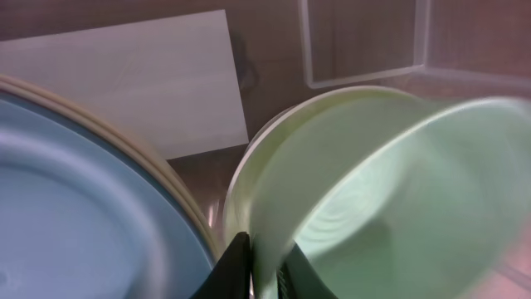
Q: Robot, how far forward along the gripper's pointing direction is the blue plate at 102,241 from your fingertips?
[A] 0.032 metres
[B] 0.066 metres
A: A
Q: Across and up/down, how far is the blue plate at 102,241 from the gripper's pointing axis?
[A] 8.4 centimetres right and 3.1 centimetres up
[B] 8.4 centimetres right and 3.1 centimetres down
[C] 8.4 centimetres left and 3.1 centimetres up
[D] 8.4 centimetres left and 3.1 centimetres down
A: D
